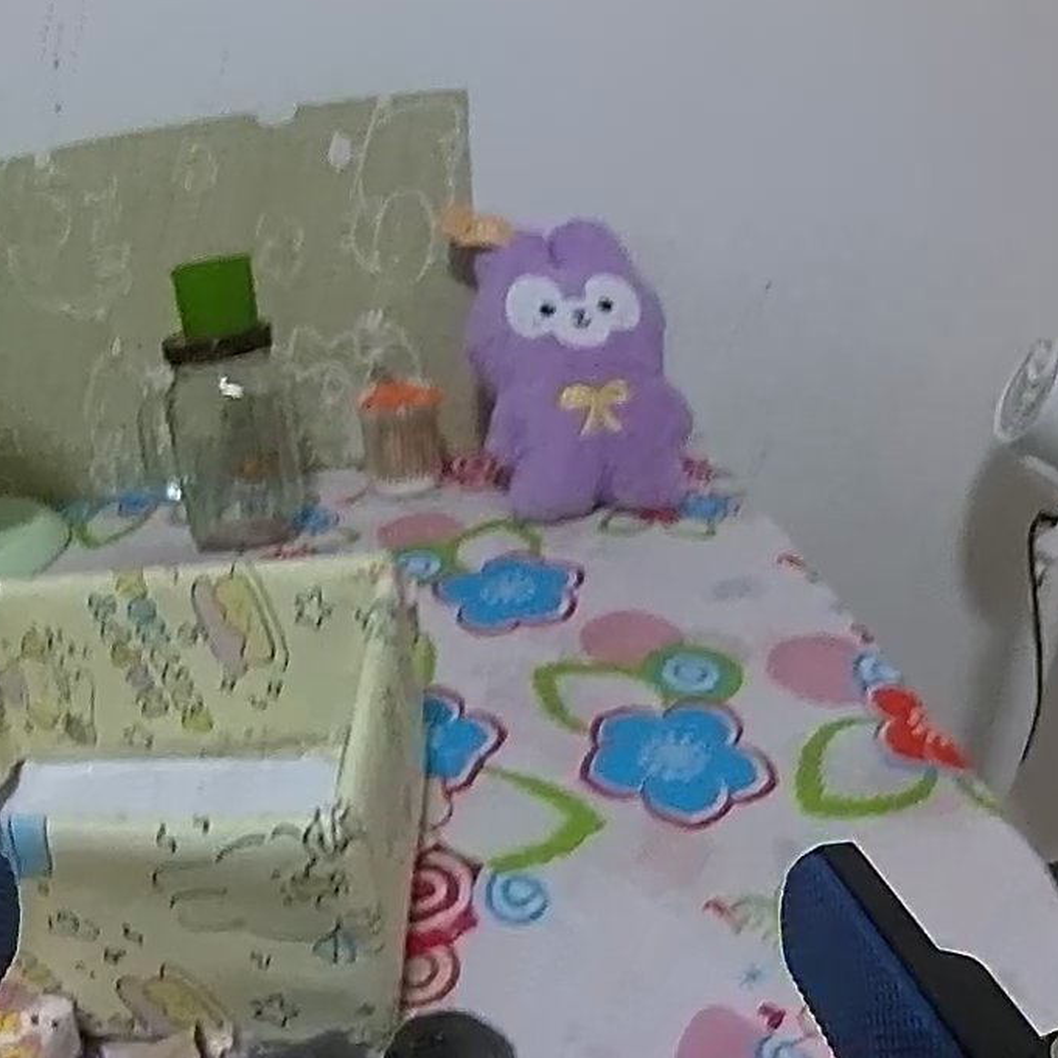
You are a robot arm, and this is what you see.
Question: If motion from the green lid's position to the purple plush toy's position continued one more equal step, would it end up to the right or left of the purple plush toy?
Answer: right

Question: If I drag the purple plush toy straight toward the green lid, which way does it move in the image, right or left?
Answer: left

